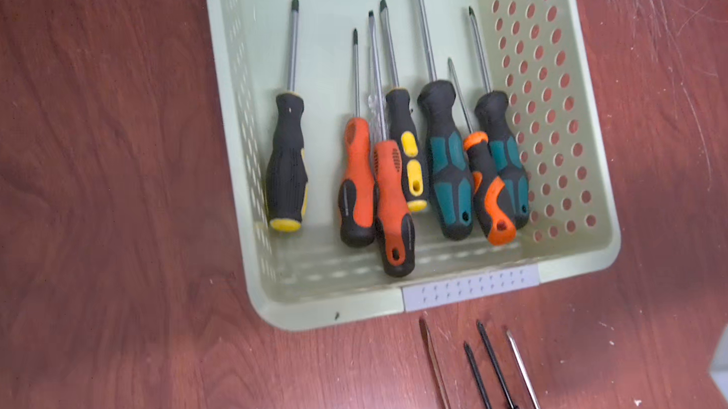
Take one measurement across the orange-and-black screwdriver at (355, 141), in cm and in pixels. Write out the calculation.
Actual size ≈ 16.1 cm
Edge pixels: (354, 29), (356, 247)
Size in the image = √((356 − 354)² + (247 − 29)²) = 218 px
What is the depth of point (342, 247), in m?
0.24
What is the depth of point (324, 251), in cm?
23.3
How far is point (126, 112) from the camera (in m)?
0.21
